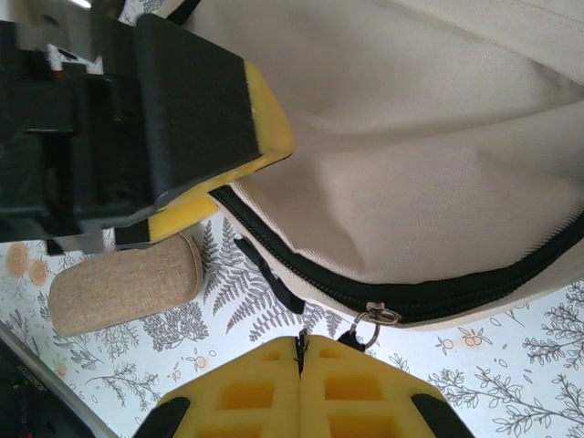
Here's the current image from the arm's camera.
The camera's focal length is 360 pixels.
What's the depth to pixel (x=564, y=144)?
19.2 centimeters
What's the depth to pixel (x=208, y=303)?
28.9 centimeters
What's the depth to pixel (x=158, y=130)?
10.7 centimeters
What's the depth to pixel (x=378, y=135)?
22.2 centimeters
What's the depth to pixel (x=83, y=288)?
29.5 centimeters
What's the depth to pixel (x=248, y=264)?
27.9 centimeters
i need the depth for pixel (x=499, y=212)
19.4 centimeters
